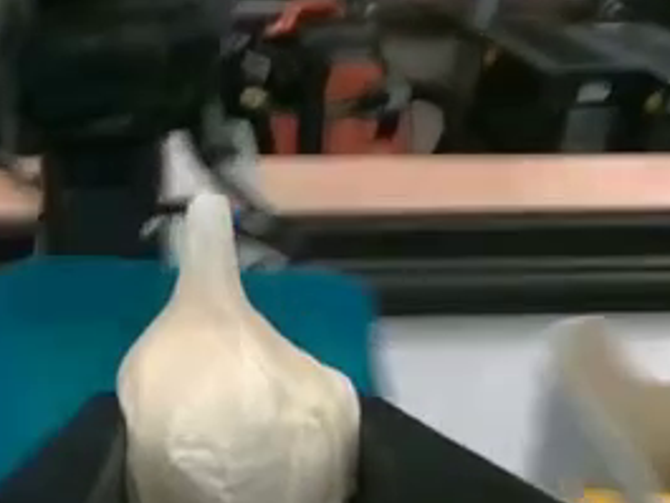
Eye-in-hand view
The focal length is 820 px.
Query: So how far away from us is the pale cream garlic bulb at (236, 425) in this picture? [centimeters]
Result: 9.1 centimeters or so.
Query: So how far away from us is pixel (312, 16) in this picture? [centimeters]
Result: 206.7 centimeters or so.
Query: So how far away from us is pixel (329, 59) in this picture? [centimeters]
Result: 190.2 centimeters or so.
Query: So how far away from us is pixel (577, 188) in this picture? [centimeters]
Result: 54.2 centimeters or so.
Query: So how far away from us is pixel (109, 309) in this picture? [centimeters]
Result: 27.2 centimeters or so.
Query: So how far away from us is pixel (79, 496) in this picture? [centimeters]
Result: 7.1 centimeters or so.
